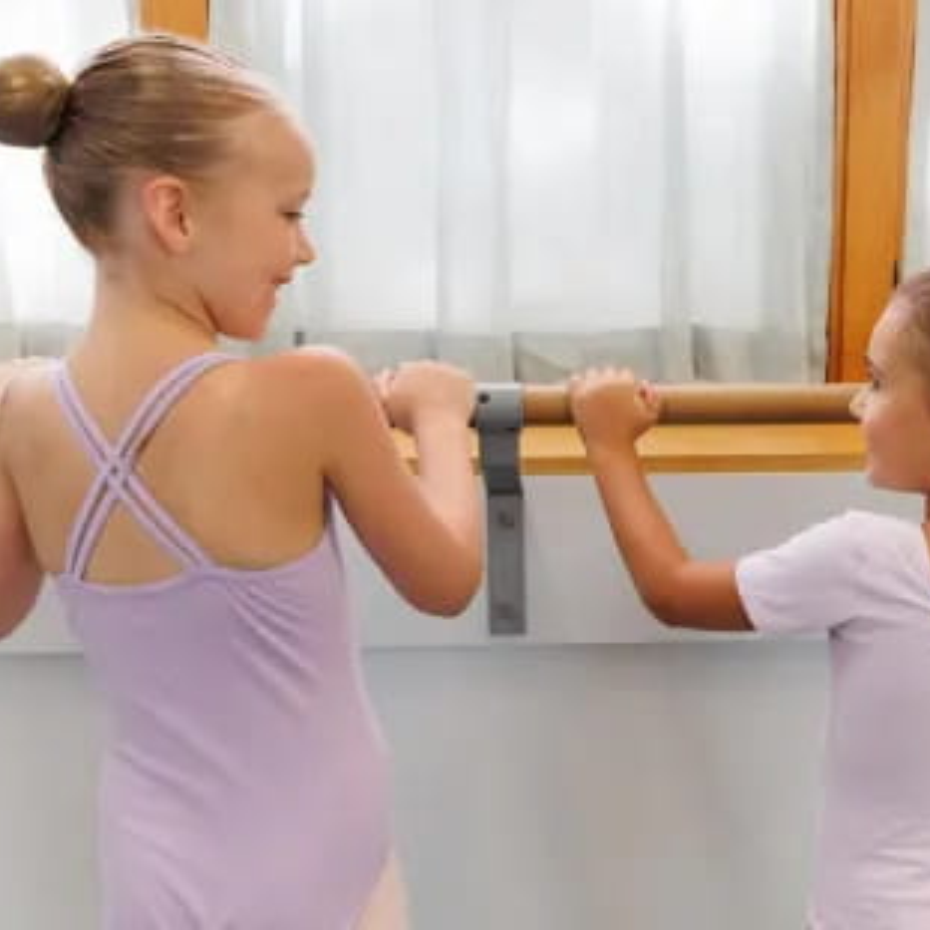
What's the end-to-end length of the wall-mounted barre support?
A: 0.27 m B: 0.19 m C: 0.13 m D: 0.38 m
B: 0.19 m

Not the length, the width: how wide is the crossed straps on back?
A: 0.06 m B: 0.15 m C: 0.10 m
C: 0.10 m

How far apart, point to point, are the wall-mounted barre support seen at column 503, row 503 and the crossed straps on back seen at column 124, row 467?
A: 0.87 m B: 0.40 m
B: 0.40 m

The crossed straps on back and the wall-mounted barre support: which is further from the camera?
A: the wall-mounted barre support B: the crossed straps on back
A: the wall-mounted barre support

